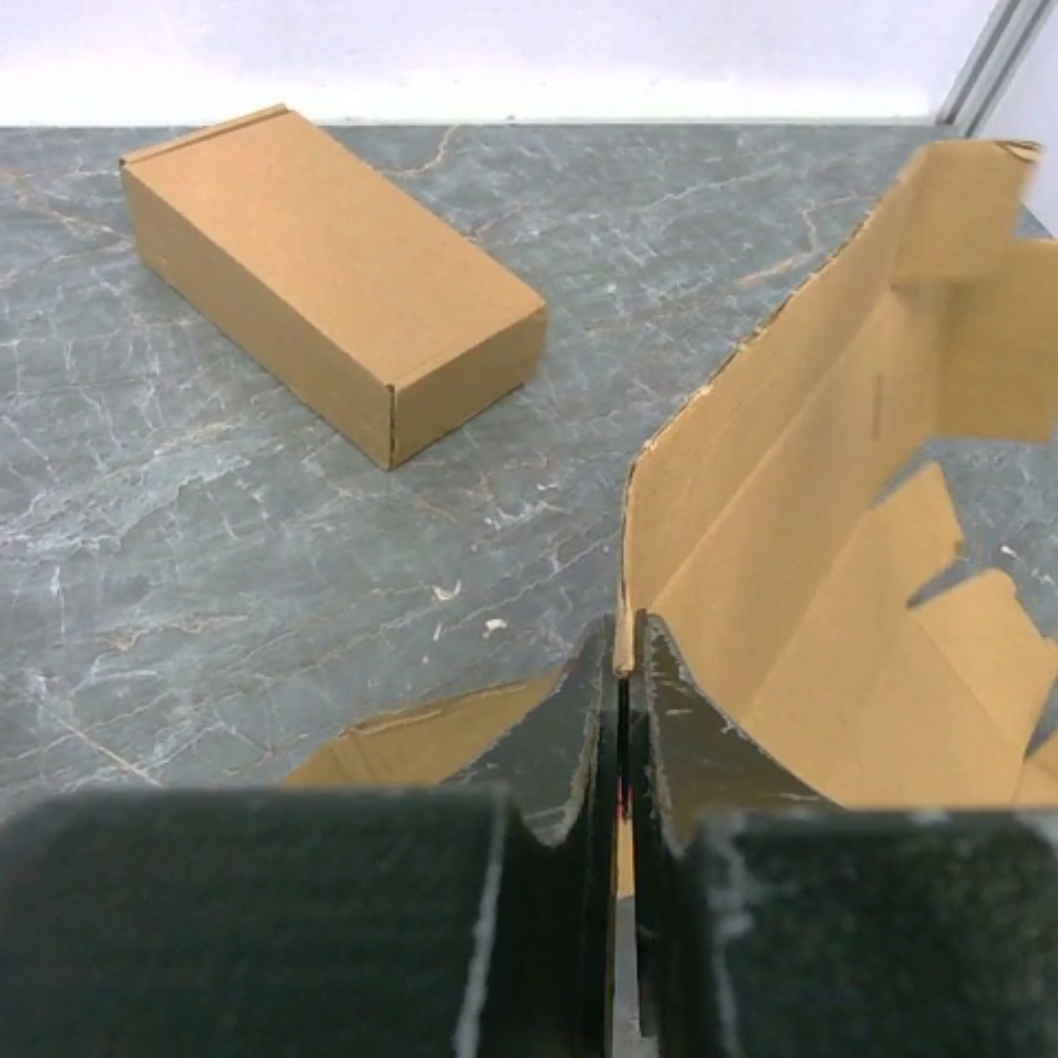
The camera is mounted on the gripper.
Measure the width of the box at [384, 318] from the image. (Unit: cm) ~10.3 cm
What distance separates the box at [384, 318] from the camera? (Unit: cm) ~36.3 cm
